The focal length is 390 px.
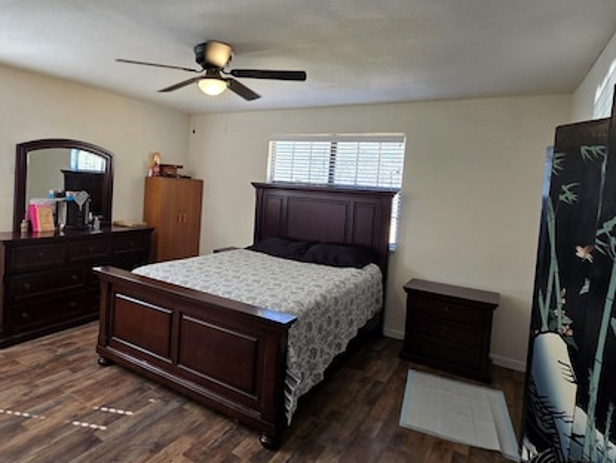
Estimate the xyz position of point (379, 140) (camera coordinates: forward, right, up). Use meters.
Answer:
(4.35, 0.74, 1.02)

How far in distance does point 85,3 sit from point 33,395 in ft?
8.23

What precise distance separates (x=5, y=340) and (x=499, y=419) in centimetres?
389

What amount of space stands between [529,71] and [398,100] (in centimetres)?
125

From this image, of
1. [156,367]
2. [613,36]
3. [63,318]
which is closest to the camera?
[613,36]

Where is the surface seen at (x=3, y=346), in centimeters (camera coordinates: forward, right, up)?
(303, -258, -97)

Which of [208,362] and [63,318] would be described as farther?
[63,318]

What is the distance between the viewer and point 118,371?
294cm

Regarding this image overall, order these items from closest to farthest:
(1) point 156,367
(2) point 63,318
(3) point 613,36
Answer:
(3) point 613,36 → (1) point 156,367 → (2) point 63,318

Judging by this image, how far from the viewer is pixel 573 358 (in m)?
1.64

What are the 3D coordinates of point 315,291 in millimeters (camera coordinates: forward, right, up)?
(2946, 28, -430)

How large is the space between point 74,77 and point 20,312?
224 centimetres

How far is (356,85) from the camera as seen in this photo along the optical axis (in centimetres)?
349

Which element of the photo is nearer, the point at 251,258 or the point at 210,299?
the point at 210,299

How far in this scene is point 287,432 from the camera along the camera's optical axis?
2.55 meters

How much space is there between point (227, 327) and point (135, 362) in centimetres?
94

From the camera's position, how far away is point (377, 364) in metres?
3.72

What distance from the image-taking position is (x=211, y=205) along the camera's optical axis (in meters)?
5.24

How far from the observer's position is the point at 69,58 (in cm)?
280

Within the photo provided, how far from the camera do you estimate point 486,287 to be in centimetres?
404

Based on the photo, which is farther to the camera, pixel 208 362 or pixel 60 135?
pixel 60 135

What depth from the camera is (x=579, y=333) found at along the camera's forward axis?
1.58 meters

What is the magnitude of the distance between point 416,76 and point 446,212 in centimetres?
149
